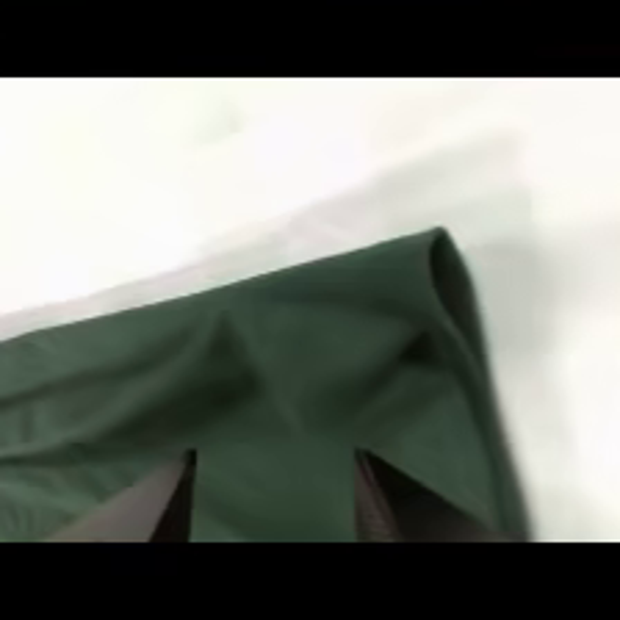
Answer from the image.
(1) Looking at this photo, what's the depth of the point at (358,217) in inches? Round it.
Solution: 7 inches
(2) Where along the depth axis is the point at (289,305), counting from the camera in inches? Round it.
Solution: 8 inches
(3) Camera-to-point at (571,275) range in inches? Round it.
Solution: 6 inches
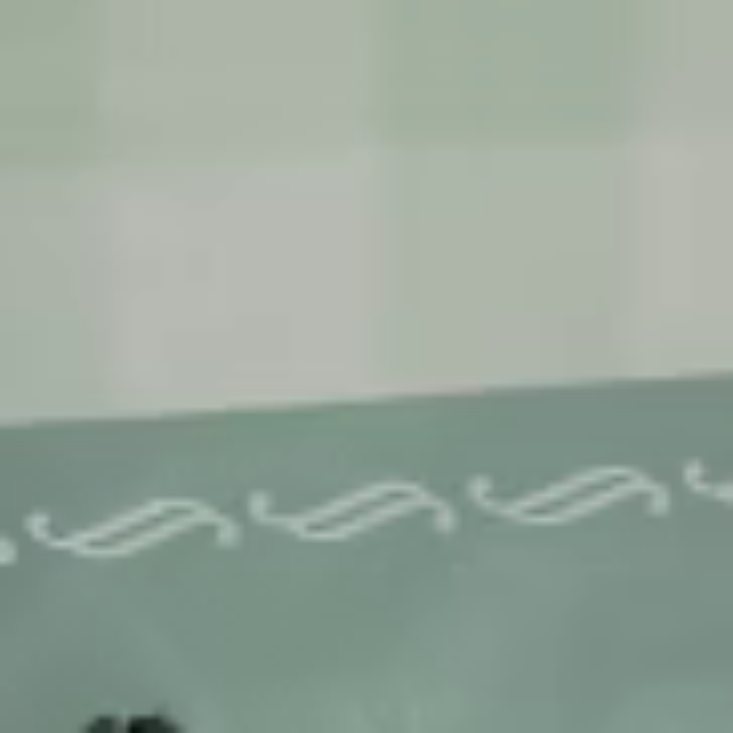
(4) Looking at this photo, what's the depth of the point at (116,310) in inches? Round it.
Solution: 11 inches
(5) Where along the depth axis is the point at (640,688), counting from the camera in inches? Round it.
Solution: 13 inches
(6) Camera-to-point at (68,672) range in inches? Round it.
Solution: 12 inches
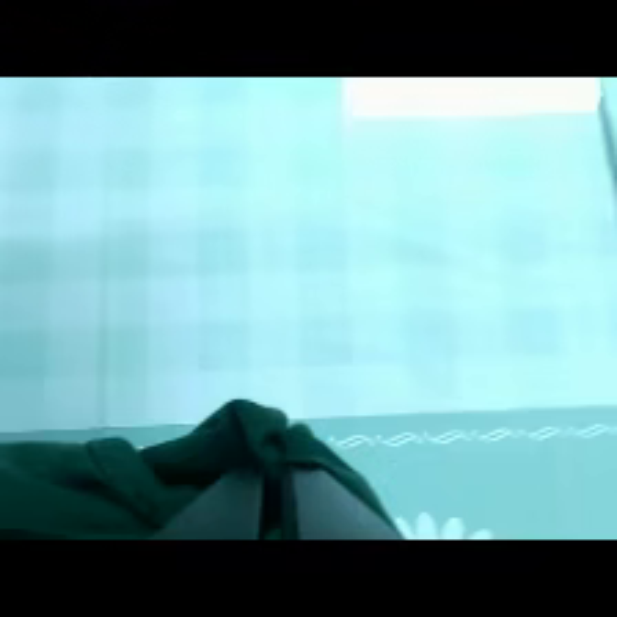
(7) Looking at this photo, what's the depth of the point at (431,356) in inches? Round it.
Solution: 19 inches
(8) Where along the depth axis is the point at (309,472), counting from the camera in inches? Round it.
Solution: 7 inches
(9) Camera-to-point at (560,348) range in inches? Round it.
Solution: 19 inches
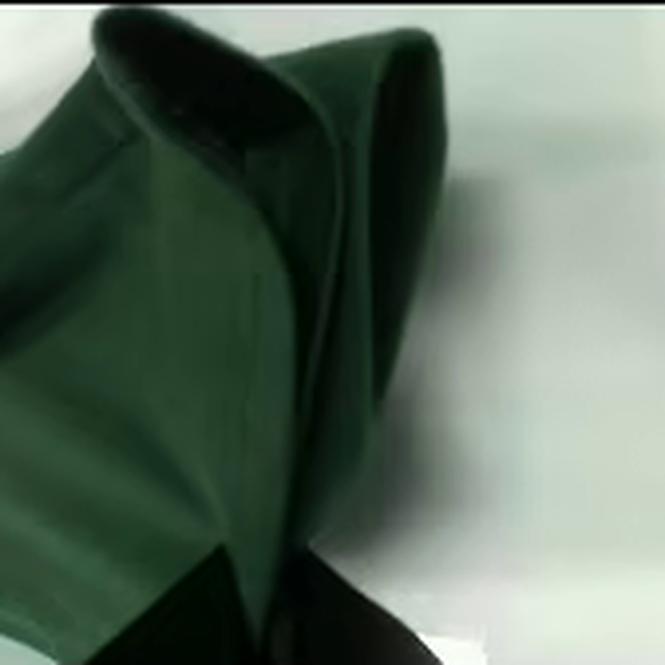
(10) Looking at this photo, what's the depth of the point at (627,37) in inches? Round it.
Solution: 6 inches
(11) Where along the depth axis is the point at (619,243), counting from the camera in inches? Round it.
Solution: 7 inches
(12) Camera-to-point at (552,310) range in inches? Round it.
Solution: 7 inches
